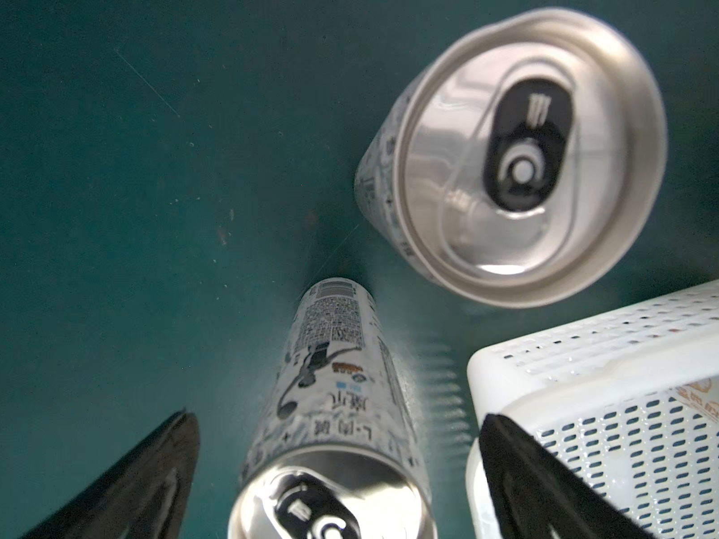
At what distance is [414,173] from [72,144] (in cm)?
24.1

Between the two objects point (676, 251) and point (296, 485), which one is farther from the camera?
point (676, 251)

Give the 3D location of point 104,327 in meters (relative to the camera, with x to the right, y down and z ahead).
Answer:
(-0.188, 0.040, 0.212)

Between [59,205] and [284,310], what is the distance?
6.58 inches

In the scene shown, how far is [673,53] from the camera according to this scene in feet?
0.625

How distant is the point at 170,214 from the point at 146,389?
12.9 cm

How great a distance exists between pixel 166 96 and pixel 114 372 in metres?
0.191

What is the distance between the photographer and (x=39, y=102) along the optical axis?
0.177m

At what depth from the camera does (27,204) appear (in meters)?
0.190

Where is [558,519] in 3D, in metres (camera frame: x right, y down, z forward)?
(0.042, 0.050, 0.069)

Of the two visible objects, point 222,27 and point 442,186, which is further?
point 222,27

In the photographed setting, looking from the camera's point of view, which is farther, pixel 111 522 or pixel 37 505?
pixel 37 505

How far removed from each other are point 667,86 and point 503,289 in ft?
0.747

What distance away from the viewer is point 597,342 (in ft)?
0.582

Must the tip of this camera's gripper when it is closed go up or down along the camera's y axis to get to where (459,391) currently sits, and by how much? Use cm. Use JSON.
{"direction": "down", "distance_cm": 3.9}

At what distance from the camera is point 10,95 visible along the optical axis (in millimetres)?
175

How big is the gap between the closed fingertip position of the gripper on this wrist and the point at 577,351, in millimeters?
145

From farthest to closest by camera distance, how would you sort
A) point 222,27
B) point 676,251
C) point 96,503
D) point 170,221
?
1. point 676,251
2. point 170,221
3. point 222,27
4. point 96,503

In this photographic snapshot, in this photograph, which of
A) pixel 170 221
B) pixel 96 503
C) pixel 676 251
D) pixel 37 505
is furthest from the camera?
pixel 37 505

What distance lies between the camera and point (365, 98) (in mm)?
187

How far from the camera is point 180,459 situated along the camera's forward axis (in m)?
0.086

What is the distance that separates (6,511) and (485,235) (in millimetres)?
421

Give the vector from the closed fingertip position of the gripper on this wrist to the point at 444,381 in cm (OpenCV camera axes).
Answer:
(6.9, 3.0, 13.7)

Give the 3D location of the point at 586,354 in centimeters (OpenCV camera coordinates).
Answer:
(11.7, 4.1, 16.6)

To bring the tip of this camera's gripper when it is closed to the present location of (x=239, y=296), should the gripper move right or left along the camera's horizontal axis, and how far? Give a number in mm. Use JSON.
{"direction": "left", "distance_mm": 80}

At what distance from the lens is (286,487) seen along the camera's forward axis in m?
0.079

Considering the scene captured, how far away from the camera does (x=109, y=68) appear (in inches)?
6.90
